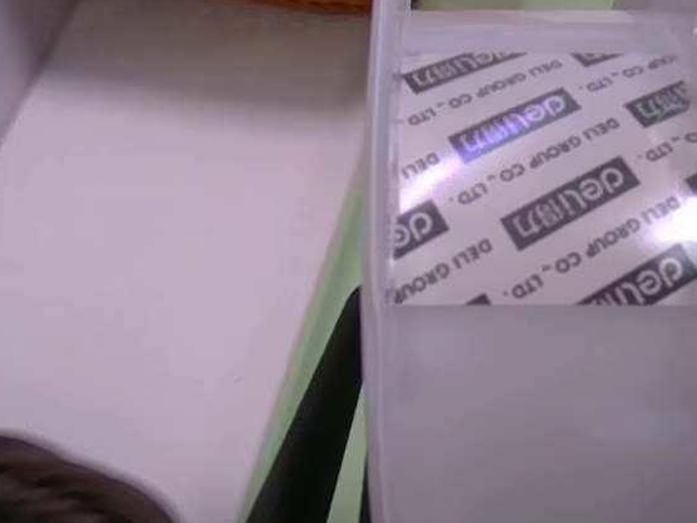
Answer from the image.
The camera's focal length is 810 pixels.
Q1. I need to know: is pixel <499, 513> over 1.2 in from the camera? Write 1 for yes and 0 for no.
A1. 1

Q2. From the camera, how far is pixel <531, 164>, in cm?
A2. approx. 8.0 cm

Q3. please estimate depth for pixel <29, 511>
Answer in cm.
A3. approx. 18.2 cm

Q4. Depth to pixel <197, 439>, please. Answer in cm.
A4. approx. 29.3 cm

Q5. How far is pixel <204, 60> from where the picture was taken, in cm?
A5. approx. 37.9 cm

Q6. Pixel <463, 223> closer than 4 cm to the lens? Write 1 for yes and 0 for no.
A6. 0

